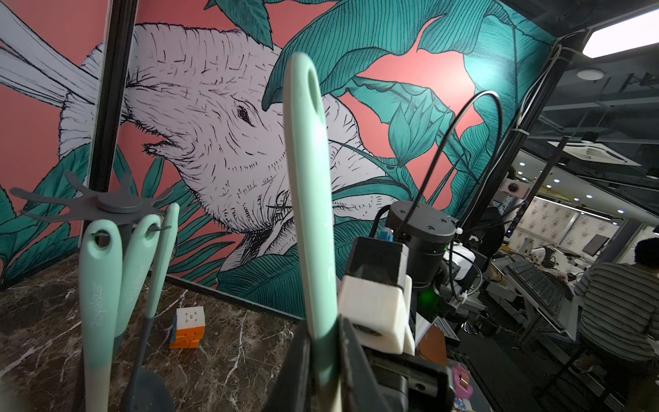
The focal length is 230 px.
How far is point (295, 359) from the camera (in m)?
0.071
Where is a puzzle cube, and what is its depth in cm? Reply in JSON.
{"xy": [188, 327], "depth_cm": 49.2}
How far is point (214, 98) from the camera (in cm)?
60.3
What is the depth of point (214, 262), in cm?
72.4
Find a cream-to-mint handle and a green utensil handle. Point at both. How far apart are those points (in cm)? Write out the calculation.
Cream-to-mint handle: at (99, 279), depth ≈ 15.3 cm
Green utensil handle: at (305, 130), depth ≈ 6.0 cm
Gap across the image ≈ 15.9 cm
Depth gap = 15.3 − 6.0 = 9.3 cm
Distance = √(gap across the image² + depth gap²) = √(15.9² + 9.3²) = 18.4 cm
